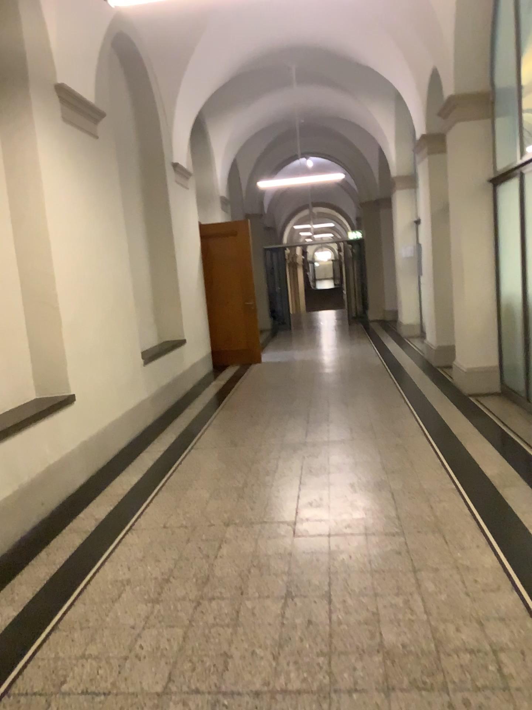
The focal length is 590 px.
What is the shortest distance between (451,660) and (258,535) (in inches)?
53.9

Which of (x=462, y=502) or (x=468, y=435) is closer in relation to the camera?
(x=462, y=502)

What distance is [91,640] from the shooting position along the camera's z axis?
2.46 meters

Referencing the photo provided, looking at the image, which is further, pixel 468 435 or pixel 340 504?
pixel 468 435

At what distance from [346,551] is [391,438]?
2.03m

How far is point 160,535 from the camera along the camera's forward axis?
3.43 meters

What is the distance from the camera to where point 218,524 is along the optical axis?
3.51 m

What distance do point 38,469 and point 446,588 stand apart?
2.61 meters

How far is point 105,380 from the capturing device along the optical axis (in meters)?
4.96

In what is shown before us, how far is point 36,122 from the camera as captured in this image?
169 inches

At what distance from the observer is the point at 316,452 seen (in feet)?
15.5

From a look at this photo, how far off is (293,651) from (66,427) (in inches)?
104

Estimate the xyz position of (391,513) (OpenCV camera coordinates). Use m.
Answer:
(0.73, 0.94, 3.46)

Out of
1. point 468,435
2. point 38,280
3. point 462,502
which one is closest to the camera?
point 462,502

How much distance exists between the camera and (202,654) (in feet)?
7.59

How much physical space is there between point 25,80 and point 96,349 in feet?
6.74

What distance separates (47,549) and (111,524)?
1.31 ft

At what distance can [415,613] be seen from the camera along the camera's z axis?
2.46 meters

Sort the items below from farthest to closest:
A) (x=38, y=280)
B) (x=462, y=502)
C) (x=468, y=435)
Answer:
(x=468, y=435) > (x=38, y=280) > (x=462, y=502)

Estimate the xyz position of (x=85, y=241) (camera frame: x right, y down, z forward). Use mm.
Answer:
(-1495, -920, 4863)

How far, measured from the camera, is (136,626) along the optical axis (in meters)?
2.53

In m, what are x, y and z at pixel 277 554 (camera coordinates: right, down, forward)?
(0.05, 1.05, 3.07)
